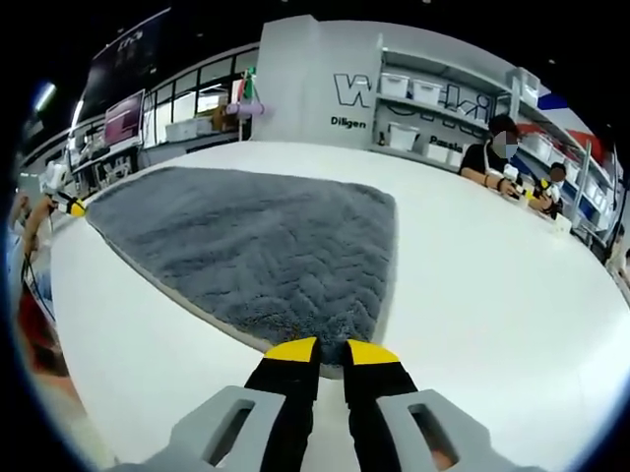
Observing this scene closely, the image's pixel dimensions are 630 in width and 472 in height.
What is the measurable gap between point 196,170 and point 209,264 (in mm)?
424

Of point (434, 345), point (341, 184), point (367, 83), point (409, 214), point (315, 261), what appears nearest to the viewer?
point (434, 345)

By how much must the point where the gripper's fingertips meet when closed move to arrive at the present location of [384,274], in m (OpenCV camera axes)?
(0.041, -0.029, 0.054)

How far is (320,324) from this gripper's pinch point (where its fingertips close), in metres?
0.017

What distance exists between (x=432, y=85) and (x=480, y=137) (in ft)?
3.671

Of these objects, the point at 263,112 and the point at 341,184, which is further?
the point at 263,112

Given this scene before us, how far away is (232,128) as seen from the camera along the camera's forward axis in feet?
7.719

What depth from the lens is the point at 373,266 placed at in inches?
7.39

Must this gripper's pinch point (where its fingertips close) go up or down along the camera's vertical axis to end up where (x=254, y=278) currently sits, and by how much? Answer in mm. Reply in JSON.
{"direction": "up", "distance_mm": 28}

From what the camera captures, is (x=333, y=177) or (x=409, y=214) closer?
(x=409, y=214)

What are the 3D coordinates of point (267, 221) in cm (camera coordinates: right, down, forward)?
(-7.2, -2.8, 24.5)

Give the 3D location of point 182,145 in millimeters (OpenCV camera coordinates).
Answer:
(-1593, -1110, 1704)

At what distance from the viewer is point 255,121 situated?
2.410m

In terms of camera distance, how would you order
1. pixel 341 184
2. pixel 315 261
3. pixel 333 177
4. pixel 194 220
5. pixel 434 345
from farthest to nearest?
pixel 333 177 > pixel 341 184 > pixel 194 220 > pixel 315 261 > pixel 434 345

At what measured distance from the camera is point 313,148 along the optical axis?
0.858 m

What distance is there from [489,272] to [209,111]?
3463 millimetres

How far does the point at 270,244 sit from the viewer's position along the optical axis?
205mm

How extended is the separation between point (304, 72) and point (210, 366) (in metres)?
3.033

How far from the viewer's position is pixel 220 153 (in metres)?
0.716

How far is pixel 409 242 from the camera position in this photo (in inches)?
9.34

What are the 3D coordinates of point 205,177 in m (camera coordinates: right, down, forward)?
(-0.271, -0.151, 0.392)

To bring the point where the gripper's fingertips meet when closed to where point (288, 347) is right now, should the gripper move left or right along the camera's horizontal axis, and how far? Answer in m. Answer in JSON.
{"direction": "left", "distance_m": 0.030}

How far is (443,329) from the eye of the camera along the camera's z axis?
0.132 meters

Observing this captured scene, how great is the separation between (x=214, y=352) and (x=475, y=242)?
34.1cm

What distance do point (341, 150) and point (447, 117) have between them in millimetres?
2132

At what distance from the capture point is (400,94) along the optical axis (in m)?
1.548

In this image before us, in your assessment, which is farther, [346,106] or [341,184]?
[346,106]
